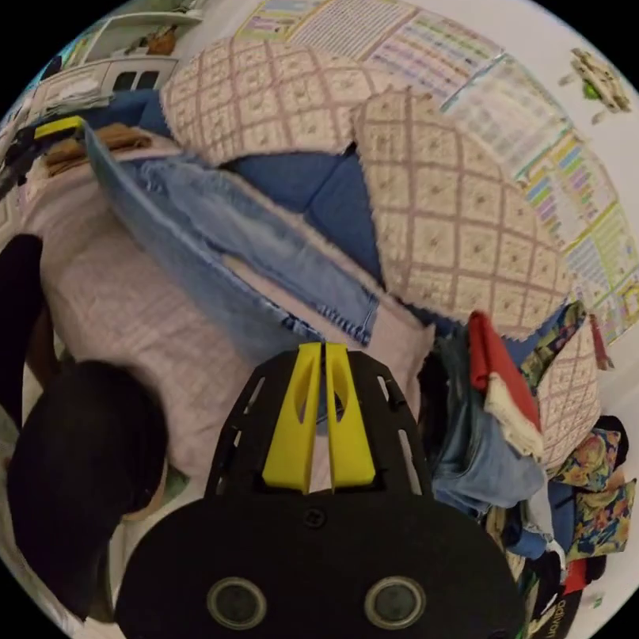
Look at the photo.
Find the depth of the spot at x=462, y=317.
Approx. 721 mm

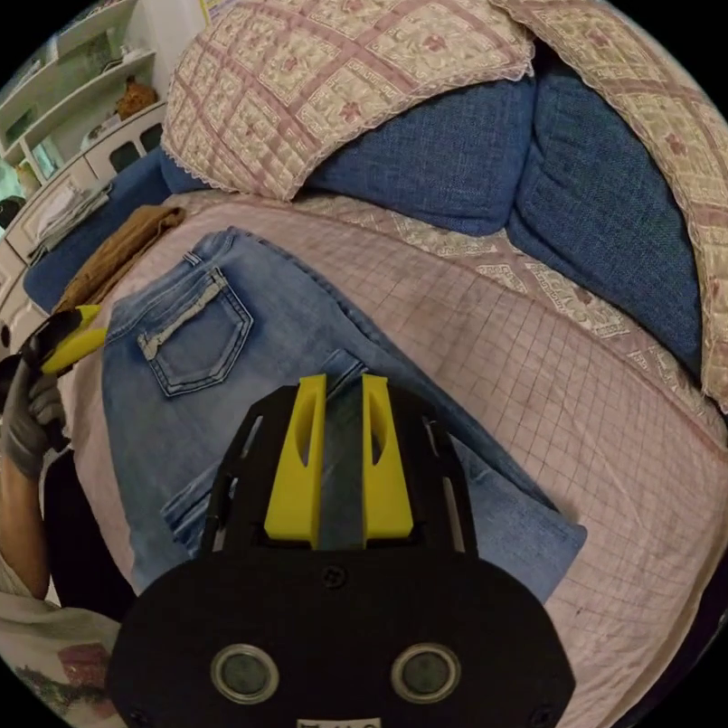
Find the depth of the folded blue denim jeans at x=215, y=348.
Approx. 287 mm

